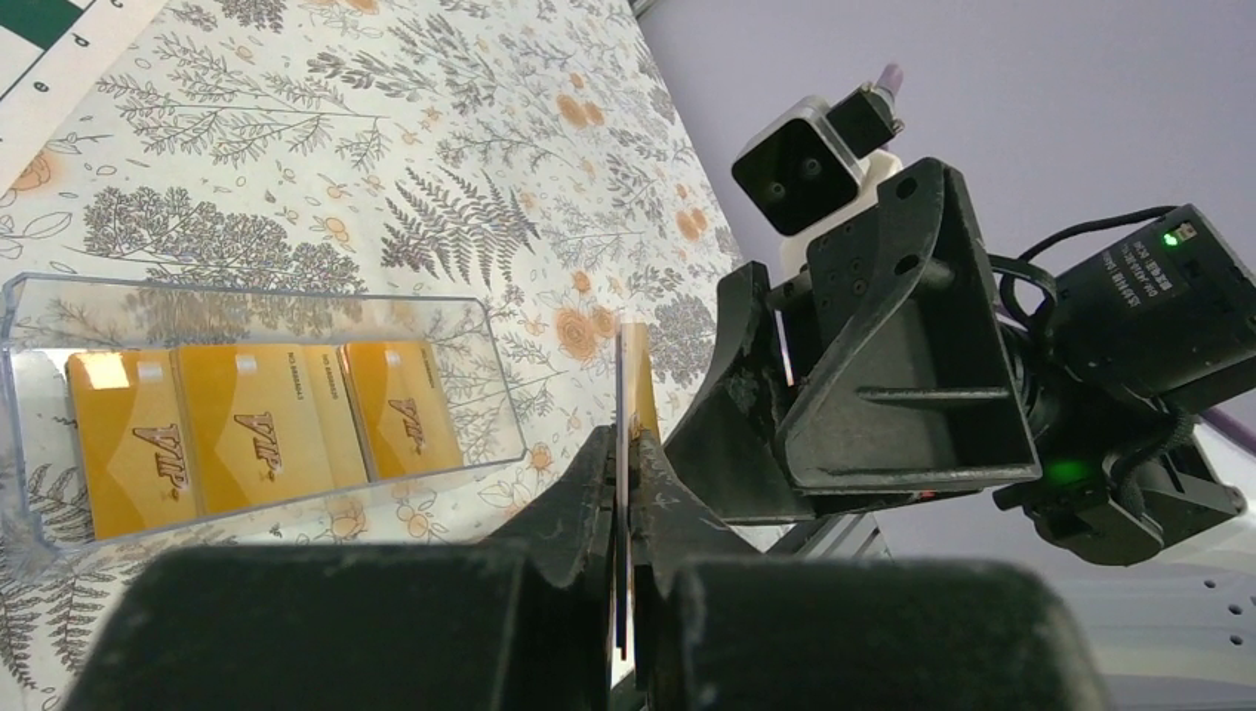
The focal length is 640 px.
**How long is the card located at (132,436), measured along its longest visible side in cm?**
Around 7.5 centimetres.

